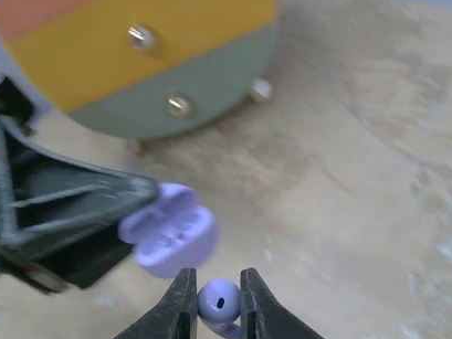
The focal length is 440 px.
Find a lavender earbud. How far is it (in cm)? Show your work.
Location: (219, 297)
Opposite edges: (217, 278), (220, 335)
Apparent size = √((220 - 217)² + (335 - 278)²) = 57 px
True size ≈ 2.0 cm
Distance = focal length × true size / apparent size = 440 × 2.0 / 57 = 15.4 cm
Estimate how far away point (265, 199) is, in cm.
40.1
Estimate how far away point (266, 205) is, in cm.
39.7
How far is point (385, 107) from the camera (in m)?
0.406
